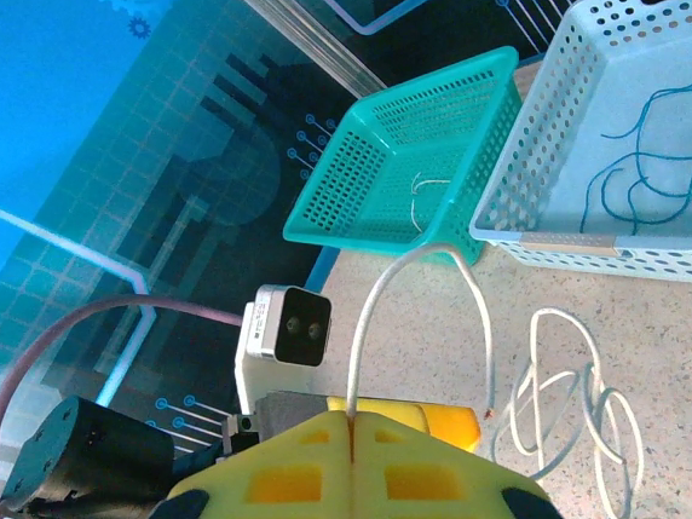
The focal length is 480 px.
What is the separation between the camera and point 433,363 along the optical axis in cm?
51.7

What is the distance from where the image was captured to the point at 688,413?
31.9cm

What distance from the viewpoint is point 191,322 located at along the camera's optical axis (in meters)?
0.748

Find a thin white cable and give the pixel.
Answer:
(434, 248)

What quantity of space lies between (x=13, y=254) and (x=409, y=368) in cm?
53.4

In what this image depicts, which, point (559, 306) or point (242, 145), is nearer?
point (559, 306)

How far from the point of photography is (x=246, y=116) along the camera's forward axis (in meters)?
0.782

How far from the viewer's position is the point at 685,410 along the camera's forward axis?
1.053 feet

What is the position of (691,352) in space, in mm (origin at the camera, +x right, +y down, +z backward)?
(248, 67, -335)

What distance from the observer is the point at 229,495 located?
63mm

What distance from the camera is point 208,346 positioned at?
76.3cm

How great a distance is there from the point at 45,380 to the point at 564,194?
2.292 ft

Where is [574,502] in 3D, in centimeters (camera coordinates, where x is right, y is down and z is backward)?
(16.9, 18.0, -34.5)

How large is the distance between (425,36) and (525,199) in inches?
15.35

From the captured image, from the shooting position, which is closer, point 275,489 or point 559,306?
point 275,489

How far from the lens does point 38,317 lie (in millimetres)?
638

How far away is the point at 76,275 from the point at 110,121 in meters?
0.224

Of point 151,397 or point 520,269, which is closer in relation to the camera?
point 520,269
